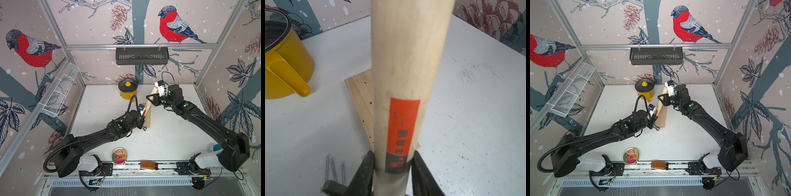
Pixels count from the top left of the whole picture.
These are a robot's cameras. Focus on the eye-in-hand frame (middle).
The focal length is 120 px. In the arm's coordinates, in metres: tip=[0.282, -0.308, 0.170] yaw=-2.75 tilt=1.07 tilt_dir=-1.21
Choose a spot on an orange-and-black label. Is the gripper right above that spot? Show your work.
Orange-and-black label: at (403, 130)
Spot straight below the gripper: (392, 155)
Offset right in the picture: about 0.004 m
Offset up in the picture: about 0.007 m
Picture right, in the arm's axes = (cos(yaw), sin(yaw)) = (cos(-2.75), sin(-2.75)) = (-0.924, -0.382)
Picture up, in the arm's axes = (-sin(yaw), cos(yaw)) = (0.382, -0.924)
Move = offset right * picture right + offset up * picture up = 0.004 * (-0.924, -0.382) + 0.007 * (0.382, -0.924) = (-0.001, -0.008) m
Goal = tip + move = (0.282, -0.308) + (-0.001, -0.008) = (0.281, -0.316) m
Distance to move = sqrt((-0.001)^2 + (-0.008)^2) = 0.008 m
Lined up (within 0.02 m)? 0.008 < 0.02, so yes
